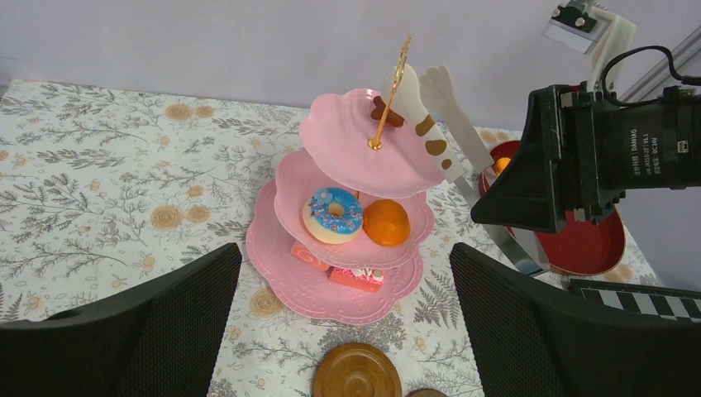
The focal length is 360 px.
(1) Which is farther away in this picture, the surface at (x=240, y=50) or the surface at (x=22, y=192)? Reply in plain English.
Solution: Looks like the surface at (x=240, y=50).
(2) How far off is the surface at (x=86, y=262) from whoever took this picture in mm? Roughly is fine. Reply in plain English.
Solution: It's about 427 mm away.
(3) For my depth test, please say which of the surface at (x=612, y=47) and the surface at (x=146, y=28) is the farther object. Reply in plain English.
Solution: It would be the surface at (x=146, y=28).
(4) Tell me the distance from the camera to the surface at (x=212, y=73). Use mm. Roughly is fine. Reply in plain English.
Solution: I'd estimate 583 mm.
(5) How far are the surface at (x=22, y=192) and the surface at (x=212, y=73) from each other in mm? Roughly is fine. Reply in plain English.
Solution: I get 307 mm.
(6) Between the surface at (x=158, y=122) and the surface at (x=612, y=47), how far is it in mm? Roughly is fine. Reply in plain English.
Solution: Looks like 588 mm.
